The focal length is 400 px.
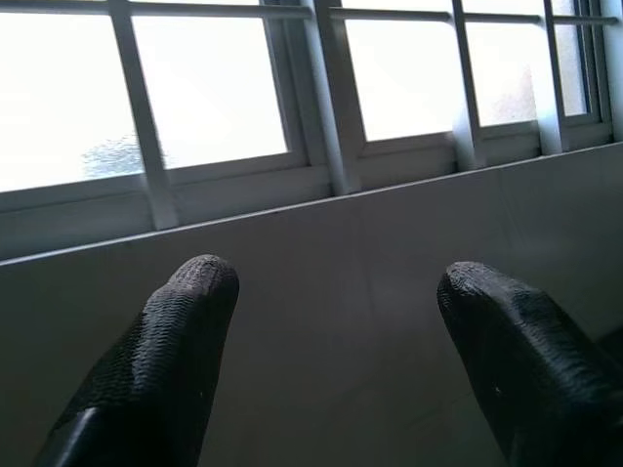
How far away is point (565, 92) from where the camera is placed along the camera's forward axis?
666 millimetres

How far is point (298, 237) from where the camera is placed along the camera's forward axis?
1.104 feet

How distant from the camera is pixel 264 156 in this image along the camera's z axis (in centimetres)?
41.8

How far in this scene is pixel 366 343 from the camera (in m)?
0.367

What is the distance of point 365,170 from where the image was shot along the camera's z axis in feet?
1.528

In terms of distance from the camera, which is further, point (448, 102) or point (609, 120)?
point (609, 120)

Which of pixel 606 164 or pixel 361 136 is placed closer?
pixel 361 136

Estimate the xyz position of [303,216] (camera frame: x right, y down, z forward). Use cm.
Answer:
(-0.7, -1.4, 33.8)

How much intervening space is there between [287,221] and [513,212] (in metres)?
0.277

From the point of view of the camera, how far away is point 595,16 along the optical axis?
656mm

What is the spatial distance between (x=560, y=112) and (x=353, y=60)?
33.6cm

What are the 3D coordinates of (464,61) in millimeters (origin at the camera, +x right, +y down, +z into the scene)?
(190, -215, 493)

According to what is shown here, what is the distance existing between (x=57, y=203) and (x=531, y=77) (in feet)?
2.098

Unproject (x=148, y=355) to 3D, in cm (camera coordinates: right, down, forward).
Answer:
(-2.5, 1.9, 6.2)

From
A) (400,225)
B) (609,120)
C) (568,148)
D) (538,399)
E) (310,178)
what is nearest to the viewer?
(538,399)

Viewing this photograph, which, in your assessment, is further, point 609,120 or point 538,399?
point 609,120

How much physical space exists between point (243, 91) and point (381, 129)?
0.174 meters

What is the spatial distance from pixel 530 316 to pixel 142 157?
335 millimetres

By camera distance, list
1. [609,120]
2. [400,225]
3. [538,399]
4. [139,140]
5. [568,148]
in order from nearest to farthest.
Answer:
[538,399] → [139,140] → [400,225] → [568,148] → [609,120]

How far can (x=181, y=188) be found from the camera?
0.380 meters

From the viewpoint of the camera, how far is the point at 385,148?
479 mm

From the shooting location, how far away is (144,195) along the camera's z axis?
14.43 inches

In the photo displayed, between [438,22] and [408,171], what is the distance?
194 millimetres
